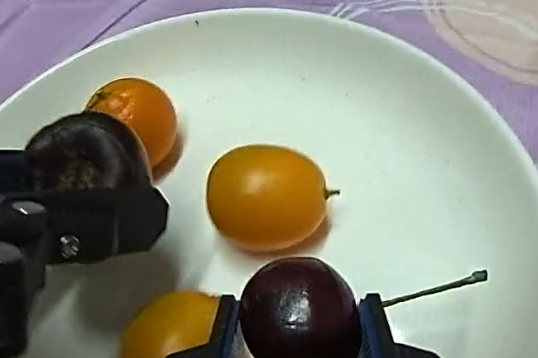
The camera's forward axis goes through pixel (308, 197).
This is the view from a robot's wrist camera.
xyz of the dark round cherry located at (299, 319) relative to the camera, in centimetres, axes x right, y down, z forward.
(-0.1, 2.9, 10.5)

